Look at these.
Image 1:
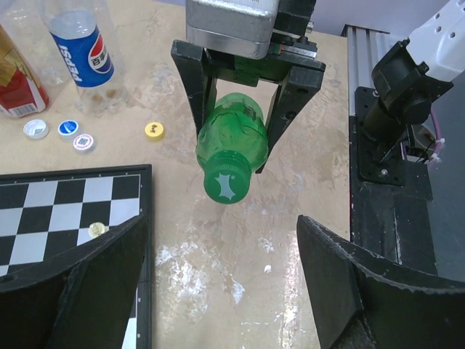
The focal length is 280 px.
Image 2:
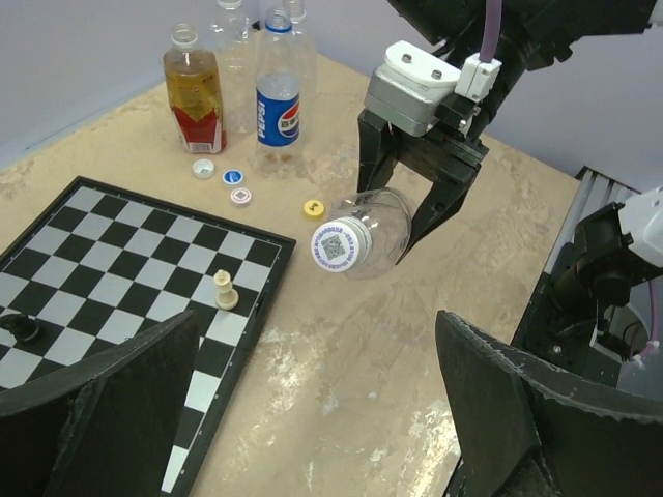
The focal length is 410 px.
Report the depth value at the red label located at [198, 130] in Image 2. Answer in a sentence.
The camera is 58.6 cm from the red label located at [198, 130] in Image 2.
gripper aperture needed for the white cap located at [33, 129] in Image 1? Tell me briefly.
Probably around 3.6 cm.
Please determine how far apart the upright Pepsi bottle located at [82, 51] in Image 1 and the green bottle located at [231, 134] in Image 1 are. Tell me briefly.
Straight line: 26.9 cm.
